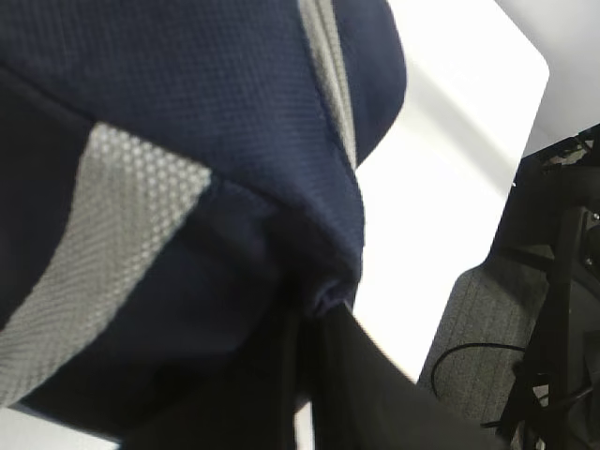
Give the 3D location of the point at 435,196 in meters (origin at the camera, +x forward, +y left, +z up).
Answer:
(0.452, -0.133, 0.013)

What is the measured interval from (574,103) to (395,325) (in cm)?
53.8

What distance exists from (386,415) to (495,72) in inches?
23.34

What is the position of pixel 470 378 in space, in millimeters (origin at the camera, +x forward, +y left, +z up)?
(1228, -449, -444)

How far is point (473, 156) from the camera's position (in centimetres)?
50.2

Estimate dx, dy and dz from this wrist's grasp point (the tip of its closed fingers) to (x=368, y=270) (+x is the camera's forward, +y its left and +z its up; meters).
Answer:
(0.263, -0.055, -0.018)

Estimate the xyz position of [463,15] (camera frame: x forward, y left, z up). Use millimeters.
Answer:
(580, -204, 243)

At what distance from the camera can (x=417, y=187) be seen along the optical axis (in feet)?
1.457

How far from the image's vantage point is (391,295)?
38.7 cm

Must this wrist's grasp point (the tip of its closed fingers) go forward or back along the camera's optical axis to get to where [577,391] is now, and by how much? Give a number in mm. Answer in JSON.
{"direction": "forward", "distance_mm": 308}

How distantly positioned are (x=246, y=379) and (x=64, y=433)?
0.229m

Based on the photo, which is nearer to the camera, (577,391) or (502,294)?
(577,391)

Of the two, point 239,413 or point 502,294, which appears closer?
point 239,413

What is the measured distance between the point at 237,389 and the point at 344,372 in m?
0.018

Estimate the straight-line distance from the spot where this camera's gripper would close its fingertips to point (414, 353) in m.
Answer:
0.287

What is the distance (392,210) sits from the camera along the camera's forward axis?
419mm

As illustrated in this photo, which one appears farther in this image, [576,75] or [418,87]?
[576,75]

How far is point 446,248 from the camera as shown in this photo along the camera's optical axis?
0.437 meters

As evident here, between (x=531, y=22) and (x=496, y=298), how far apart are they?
924 mm

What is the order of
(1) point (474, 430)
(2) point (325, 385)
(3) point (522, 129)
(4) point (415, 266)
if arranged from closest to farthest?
1. (1) point (474, 430)
2. (2) point (325, 385)
3. (4) point (415, 266)
4. (3) point (522, 129)

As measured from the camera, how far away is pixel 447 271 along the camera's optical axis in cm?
42.8

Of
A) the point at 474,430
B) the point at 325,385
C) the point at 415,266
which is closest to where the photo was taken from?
the point at 474,430

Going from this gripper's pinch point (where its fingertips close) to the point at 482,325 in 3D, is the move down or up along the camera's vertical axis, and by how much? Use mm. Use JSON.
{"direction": "down", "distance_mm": 293}

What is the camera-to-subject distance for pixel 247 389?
0.071 m

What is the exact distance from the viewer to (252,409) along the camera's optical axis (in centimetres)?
6.5

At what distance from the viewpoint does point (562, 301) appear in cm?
47.8

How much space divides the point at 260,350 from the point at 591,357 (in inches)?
19.22
